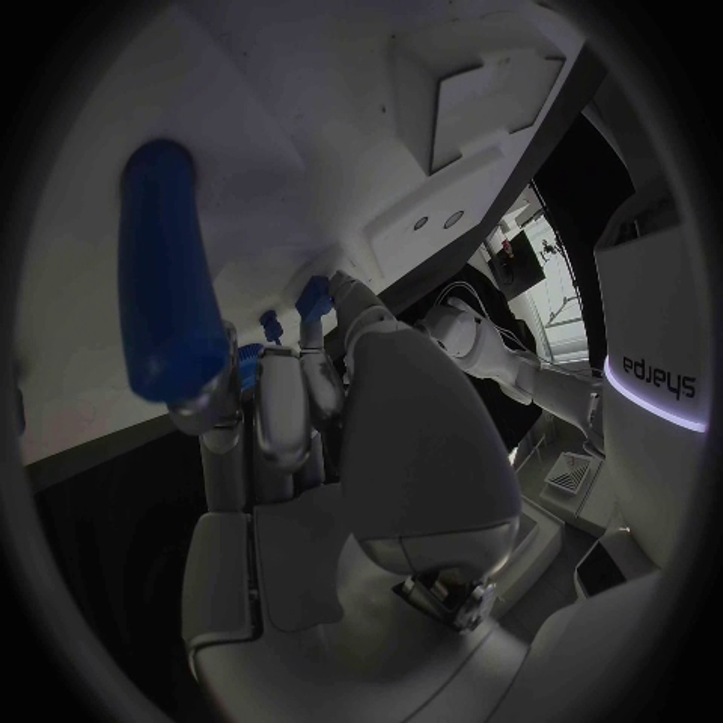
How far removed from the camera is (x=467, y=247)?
368 millimetres

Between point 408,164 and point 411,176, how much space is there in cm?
1.1

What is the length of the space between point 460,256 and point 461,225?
0.245m

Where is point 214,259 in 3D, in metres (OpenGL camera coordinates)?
(-0.060, 0.034, -0.069)

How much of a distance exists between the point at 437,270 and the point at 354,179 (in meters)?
0.368

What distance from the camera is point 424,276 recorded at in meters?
0.373

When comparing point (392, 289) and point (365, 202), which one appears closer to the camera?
point (365, 202)

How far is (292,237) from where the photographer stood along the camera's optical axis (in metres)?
0.091

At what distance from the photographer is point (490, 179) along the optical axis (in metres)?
0.122

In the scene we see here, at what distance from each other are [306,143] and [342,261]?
8.5 cm

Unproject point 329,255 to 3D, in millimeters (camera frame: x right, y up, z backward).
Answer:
(-17, 54, -123)

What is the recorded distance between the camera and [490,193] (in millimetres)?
151

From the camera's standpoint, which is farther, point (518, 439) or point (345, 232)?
point (518, 439)

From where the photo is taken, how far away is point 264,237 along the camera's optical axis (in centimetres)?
7.9

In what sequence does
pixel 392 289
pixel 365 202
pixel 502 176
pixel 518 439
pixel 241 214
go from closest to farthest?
pixel 241 214
pixel 365 202
pixel 502 176
pixel 392 289
pixel 518 439

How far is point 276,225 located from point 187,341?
0.244 ft

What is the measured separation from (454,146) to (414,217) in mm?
68

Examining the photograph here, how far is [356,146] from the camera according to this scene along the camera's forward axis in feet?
0.206

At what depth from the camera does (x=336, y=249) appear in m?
0.123

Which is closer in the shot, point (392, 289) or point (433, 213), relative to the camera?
point (433, 213)

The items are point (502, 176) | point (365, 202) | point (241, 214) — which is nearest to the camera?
point (241, 214)

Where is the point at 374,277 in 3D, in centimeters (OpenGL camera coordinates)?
(1.9, 7.0, -20.8)

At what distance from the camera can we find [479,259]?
141.3 cm
